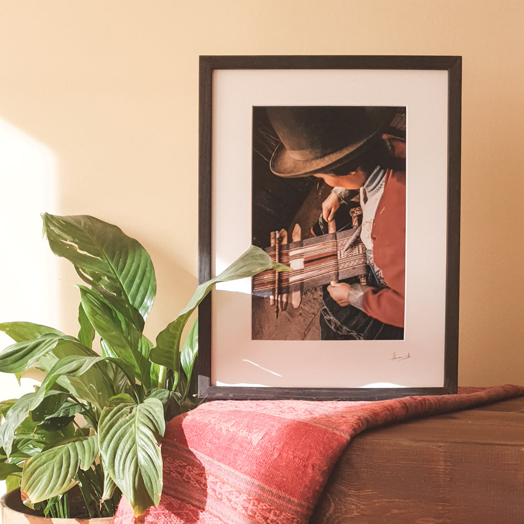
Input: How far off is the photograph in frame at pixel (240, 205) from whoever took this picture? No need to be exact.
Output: approx. 0.93 meters
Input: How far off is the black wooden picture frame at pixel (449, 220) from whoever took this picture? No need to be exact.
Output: approx. 0.92 meters
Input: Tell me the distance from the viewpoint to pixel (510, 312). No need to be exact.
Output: approx. 1.08 meters
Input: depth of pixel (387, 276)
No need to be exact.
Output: approx. 0.93 meters
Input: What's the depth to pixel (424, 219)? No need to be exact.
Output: approx. 0.93 meters
